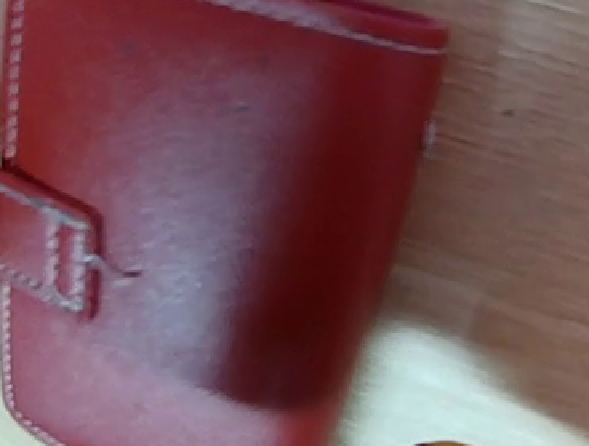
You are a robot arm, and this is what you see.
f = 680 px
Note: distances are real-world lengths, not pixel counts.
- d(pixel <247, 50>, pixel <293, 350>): 0.05 m.
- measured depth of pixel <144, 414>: 0.12 m.
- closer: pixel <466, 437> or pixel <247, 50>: Pixel <247, 50>.
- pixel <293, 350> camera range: 0.10 m.
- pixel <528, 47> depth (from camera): 0.09 m.
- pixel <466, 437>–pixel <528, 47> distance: 0.07 m.
